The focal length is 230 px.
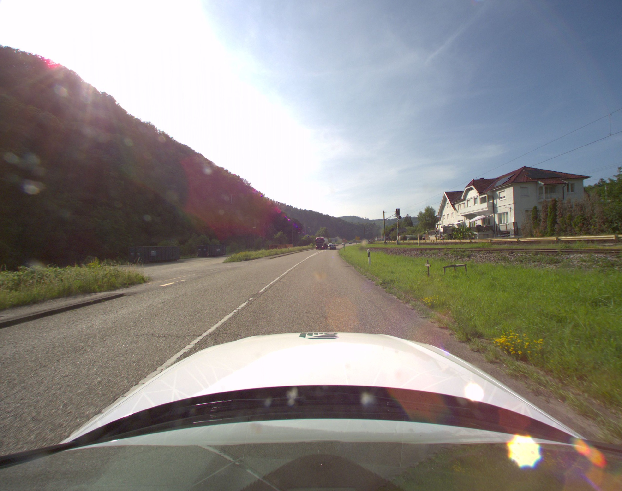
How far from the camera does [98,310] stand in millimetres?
5772

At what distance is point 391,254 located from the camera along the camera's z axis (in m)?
21.6

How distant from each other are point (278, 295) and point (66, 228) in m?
90.8

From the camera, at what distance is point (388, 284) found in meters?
8.20

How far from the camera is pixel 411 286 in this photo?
23.1 feet

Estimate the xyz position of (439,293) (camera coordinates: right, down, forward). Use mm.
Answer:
(3158, 1237, 5949)

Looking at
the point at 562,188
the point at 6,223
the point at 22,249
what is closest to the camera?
the point at 562,188

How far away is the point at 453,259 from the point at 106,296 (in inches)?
586

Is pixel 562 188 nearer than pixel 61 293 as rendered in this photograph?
No

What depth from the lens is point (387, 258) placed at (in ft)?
63.4

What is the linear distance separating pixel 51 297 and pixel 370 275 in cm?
1087

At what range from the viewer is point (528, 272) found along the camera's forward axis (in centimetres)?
678

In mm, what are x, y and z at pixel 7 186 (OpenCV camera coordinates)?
(-75538, -14021, 57173)

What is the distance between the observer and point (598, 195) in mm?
20351

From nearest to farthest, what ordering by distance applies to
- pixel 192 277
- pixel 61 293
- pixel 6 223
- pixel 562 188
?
pixel 61 293, pixel 192 277, pixel 562 188, pixel 6 223

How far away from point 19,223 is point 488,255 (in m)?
103

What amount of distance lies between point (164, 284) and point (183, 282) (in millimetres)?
663

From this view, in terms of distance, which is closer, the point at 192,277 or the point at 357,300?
the point at 357,300

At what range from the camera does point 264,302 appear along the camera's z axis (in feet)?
20.5

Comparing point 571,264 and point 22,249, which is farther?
point 22,249

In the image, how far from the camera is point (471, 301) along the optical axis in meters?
4.96

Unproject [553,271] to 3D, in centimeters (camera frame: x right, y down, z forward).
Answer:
(652, 74, 639)

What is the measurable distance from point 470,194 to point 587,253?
4483 cm
